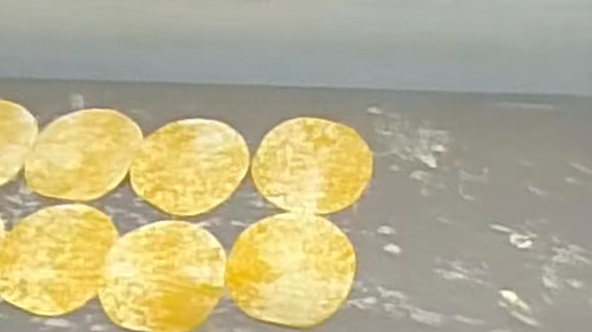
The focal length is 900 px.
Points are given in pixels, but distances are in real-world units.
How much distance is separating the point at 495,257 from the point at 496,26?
0.182 meters

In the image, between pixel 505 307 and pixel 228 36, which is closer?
pixel 505 307

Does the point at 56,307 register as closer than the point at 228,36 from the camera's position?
Yes

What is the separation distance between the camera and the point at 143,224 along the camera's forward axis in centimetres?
61.3

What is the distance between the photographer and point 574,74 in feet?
2.189

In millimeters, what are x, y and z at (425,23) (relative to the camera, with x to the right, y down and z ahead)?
(96, -106, 670)

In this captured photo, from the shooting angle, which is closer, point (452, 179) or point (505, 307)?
point (505, 307)

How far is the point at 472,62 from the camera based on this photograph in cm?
67.7

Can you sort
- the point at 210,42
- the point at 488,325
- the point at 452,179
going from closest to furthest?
the point at 488,325
the point at 452,179
the point at 210,42

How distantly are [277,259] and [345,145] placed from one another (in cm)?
10.8

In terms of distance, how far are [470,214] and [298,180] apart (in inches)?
4.72

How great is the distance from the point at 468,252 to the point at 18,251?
300mm

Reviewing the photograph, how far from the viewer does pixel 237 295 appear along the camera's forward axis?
1.874 ft

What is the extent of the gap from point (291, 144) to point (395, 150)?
7.5 centimetres

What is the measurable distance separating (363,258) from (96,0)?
0.290 m

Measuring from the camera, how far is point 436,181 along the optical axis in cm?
62.7

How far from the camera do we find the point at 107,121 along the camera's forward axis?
669mm

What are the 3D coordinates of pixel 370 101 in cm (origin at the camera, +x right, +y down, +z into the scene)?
(5.6, -4.9, 67.9)

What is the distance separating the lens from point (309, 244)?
59.3 cm

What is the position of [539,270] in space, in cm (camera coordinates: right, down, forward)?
(15.6, 6.7, 57.4)

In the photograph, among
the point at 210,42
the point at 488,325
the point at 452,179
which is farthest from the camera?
the point at 210,42

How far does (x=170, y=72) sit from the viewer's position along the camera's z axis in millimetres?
697

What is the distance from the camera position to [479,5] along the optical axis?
2.172ft
